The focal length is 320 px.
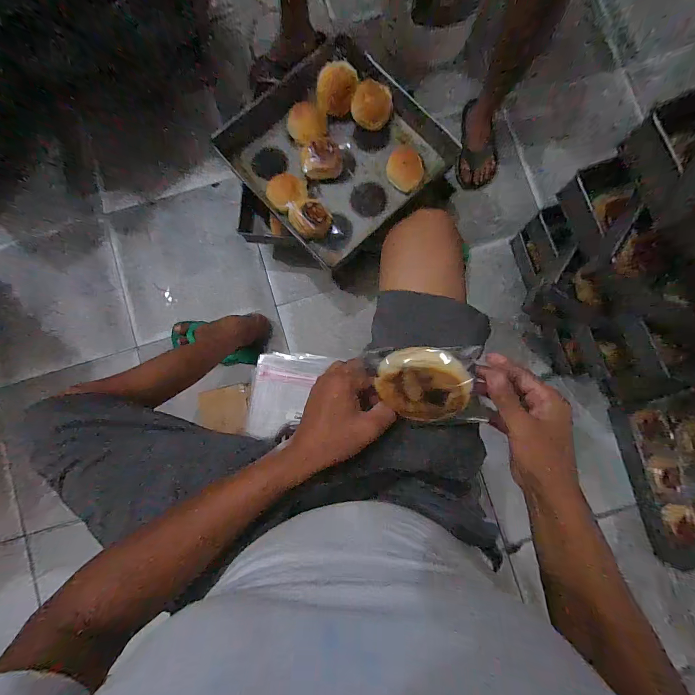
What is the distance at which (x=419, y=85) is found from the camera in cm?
100.9

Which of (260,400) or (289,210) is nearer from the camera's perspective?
(260,400)

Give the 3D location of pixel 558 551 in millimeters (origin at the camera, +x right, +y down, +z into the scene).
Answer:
(204, 198, 313)

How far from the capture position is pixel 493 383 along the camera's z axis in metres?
0.383

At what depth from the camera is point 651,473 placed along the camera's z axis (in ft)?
2.741

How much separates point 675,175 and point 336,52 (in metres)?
0.724

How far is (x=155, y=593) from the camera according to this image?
0.874ft

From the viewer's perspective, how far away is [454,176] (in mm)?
933

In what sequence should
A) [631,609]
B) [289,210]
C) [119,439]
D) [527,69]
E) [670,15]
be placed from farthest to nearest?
1. [670,15]
2. [527,69]
3. [289,210]
4. [119,439]
5. [631,609]

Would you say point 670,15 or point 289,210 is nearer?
point 289,210

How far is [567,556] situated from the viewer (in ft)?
1.009

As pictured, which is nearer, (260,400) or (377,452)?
(377,452)

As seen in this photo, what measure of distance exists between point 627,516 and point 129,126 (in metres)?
1.718

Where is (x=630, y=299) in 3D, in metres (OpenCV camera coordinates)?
(0.537, -0.091, 0.615)

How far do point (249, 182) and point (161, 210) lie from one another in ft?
1.127

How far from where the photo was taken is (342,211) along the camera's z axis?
0.782m

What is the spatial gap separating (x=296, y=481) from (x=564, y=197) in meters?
0.751

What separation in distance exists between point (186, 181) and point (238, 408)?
0.786 m

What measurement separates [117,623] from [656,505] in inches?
45.50

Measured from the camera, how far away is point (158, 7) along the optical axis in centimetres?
78.5

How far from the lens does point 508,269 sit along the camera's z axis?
916mm

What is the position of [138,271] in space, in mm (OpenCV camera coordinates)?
(-593, -216, 919)

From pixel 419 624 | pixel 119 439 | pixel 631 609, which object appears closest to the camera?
pixel 419 624
